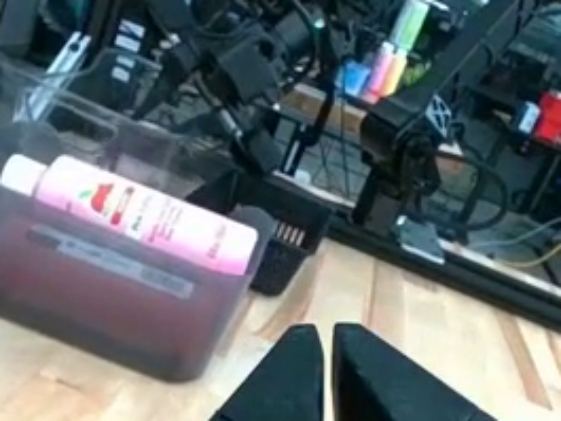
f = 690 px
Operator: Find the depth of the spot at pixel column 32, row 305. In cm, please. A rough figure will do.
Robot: That's 40 cm.
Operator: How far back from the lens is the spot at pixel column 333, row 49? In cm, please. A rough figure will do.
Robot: 64 cm.
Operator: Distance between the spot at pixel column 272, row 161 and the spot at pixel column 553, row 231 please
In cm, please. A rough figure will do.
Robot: Roughly 400 cm in a straight line.
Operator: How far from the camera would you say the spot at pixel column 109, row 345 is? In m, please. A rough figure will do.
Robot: 0.40 m from the camera.
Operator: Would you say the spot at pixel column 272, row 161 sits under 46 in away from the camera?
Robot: Yes
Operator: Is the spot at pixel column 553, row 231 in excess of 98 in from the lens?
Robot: Yes
